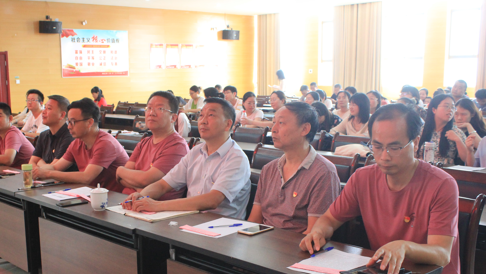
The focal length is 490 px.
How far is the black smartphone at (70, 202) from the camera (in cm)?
258.2
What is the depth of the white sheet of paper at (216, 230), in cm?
211.3
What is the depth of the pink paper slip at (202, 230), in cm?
203.3
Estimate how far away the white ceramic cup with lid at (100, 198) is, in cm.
240.2
